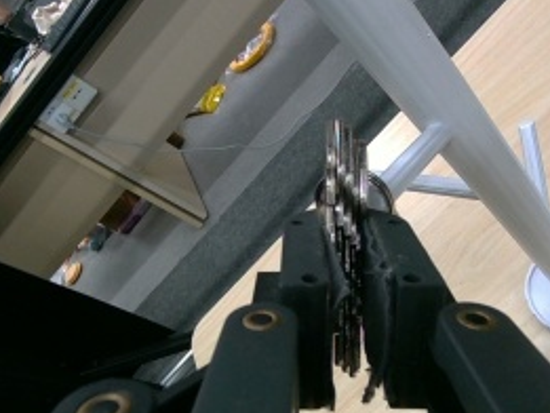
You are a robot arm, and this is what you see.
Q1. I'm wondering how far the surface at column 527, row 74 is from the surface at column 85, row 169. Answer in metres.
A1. approx. 1.78 metres

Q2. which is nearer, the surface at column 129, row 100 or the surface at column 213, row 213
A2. the surface at column 129, row 100

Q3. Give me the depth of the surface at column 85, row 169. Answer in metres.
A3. approx. 1.87 metres

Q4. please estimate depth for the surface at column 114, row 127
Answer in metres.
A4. approx. 1.77 metres

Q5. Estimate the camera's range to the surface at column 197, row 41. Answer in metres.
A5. approx. 1.70 metres

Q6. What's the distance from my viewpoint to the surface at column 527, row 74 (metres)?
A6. approx. 0.36 metres

